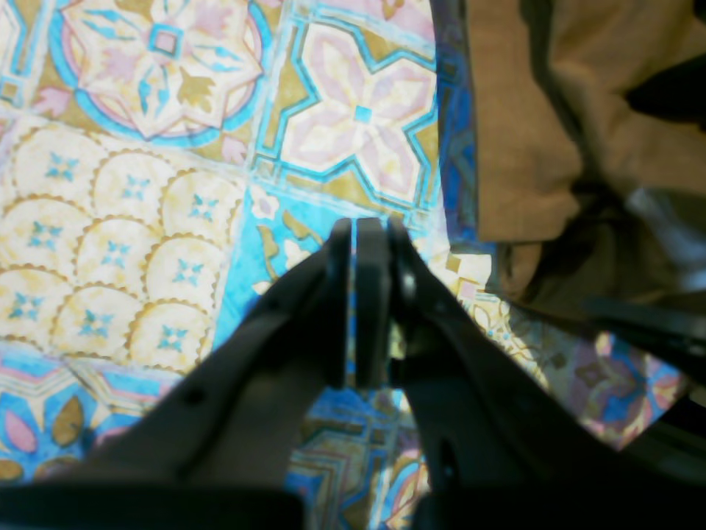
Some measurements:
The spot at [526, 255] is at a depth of 18.5 centimetres.
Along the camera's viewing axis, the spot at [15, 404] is 16.0 centimetres out.
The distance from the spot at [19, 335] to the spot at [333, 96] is 16.5 centimetres.
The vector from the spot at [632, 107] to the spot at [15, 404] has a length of 27.9 centimetres.
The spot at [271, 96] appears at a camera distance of 18.2 centimetres.
